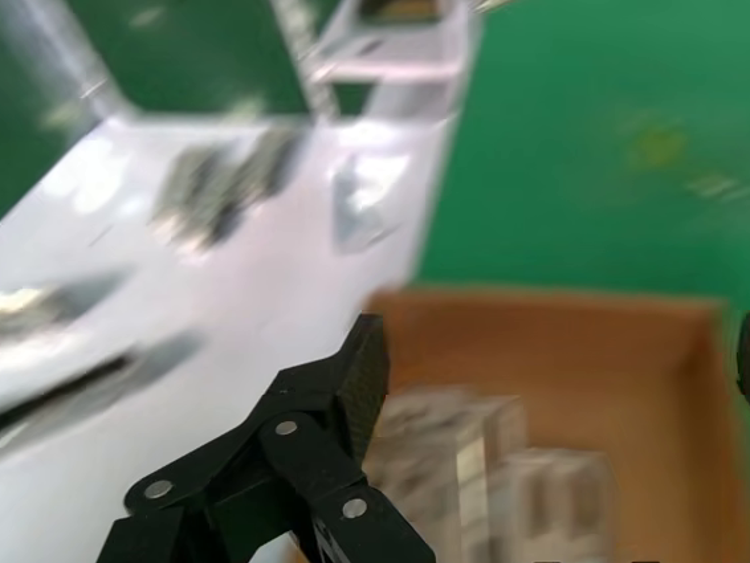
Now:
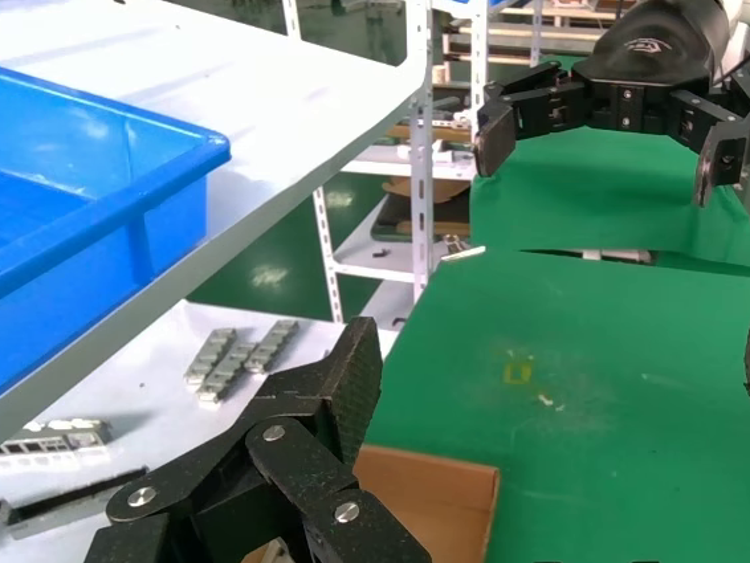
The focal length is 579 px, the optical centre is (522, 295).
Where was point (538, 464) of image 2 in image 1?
[732, 284]
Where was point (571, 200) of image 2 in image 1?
out of view
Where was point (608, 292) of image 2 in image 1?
[748, 20]
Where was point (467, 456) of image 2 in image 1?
[619, 284]
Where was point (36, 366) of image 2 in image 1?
out of view
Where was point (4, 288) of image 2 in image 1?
out of view
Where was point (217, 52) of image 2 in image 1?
out of view
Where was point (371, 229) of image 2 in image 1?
[356, 14]
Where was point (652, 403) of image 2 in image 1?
out of view
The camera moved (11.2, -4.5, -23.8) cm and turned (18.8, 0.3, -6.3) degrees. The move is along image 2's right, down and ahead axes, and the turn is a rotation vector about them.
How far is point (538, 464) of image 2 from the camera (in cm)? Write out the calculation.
Match in image 1: (732, 284)
Lens distortion: small
Corrected for the turn = (732, 284) rotated by (-18.8, -0.3, 6.3) degrees = (729, 504)
Parallax in x = 729 - 538 = 191 px
Pixels from centre = 729 - 522 = 207 px
Depth = (focal length * move right - pixels from centre * move ahead) / parallax = (579 * 11.2 - 207 * (-23.8)) / 191 = (6484.8 - (-4926.6)) / 191 = 11411.4 / 191 = 59.7 cm
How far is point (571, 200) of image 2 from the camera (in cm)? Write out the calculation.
Match in image 1: out of view, so can't triangulate
Depth by eye: about 137.0 cm
